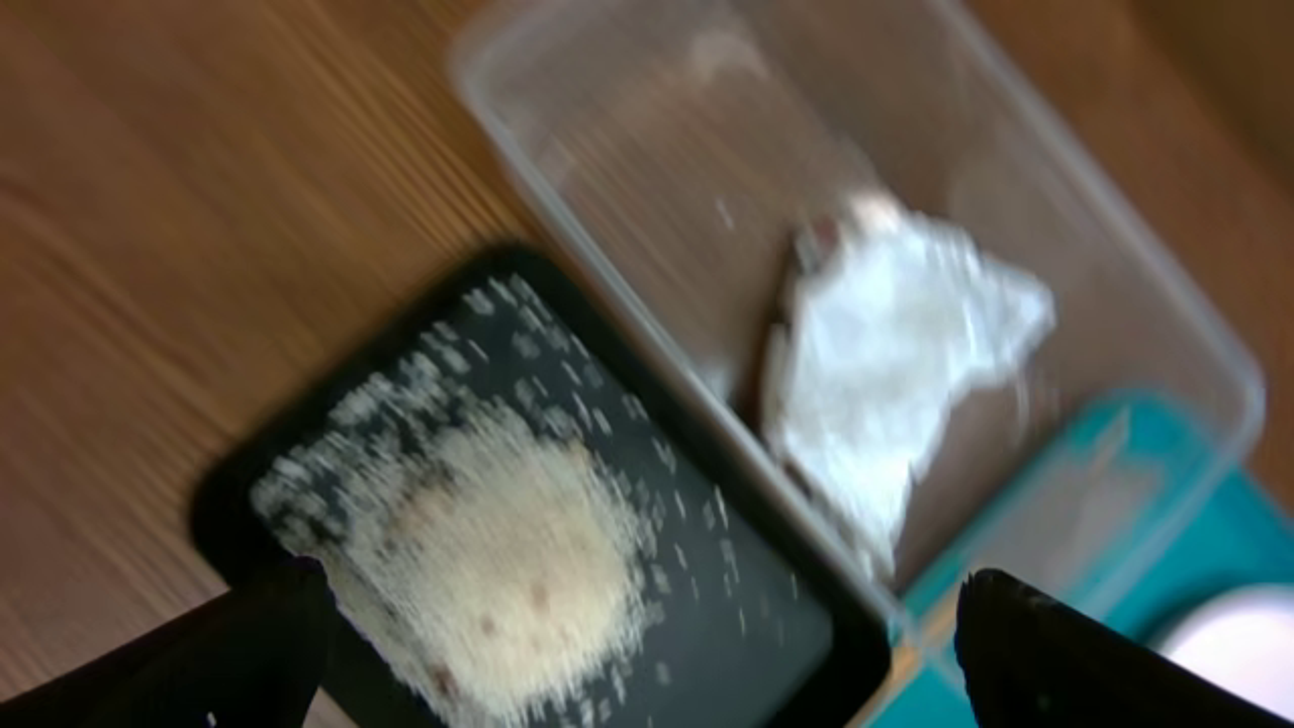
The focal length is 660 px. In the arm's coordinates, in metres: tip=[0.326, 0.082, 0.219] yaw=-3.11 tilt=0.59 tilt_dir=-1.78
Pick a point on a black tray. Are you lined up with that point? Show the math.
Black tray: at (730, 666)
Going straight down, the gripper lands at: (577, 488)
Offset right in the picture ~ 0.075 m
Offset up in the picture ~ -0.086 m
Picture right, in the arm's axes = (cos(yaw), sin(yaw)) = (cos(-3.11), sin(-3.11)) = (-1.000, -0.032)
Picture up, in the arm's axes = (-sin(yaw), cos(yaw)) = (0.032, -1.000)
Move = offset right * picture right + offset up * picture up = 0.075 * (-1.000, -0.032) + (-0.086) * (0.032, -1.000) = (-0.078, 0.084) m
New position = tip + move = (0.326, 0.082) + (-0.078, 0.084) = (0.248, 0.166) m
Distance to move = sqrt((-0.078)**2 + 0.084**2) = 0.115 m
Lined up (within 0.02 m)? 0.115 >= 0.02, so no
